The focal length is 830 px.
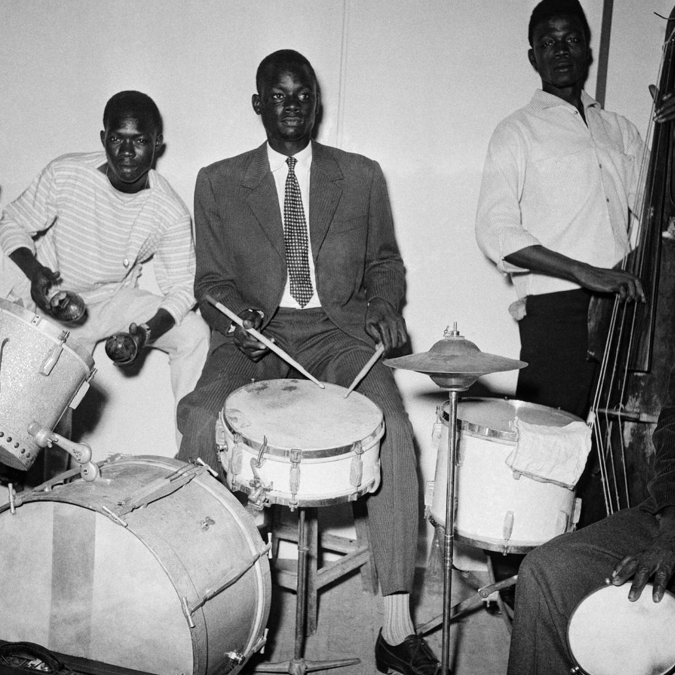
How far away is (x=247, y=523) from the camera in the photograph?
2625mm

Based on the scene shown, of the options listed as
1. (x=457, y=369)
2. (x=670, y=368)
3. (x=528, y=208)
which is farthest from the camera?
(x=528, y=208)

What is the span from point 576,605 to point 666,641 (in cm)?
23

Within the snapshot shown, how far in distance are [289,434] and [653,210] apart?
1.64 m

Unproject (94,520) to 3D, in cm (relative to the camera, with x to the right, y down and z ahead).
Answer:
(-69, 52, 237)

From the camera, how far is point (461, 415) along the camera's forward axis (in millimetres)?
2921

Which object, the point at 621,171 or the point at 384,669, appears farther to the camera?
the point at 621,171

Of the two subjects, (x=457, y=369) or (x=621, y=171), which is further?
(x=621, y=171)

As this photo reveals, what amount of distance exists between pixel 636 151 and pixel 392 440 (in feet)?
6.05

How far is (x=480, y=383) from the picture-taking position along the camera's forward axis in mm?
4078

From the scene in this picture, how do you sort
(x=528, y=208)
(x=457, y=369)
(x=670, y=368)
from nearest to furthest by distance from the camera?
1. (x=457, y=369)
2. (x=670, y=368)
3. (x=528, y=208)

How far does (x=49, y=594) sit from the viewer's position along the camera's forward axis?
2.43 m

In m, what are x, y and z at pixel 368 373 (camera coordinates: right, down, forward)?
(0.12, 0.14, 3.21)

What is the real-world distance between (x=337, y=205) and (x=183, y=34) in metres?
1.15

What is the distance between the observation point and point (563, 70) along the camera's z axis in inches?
143

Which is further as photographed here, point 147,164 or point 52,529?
point 147,164

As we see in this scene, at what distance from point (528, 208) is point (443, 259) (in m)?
0.52

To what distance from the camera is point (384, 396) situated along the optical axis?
10.2 feet

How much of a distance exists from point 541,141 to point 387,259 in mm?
847

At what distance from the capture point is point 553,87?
370cm

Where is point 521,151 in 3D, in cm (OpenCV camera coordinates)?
(79, -80, 356)

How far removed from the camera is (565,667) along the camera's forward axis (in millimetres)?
2306

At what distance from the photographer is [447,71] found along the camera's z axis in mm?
3849
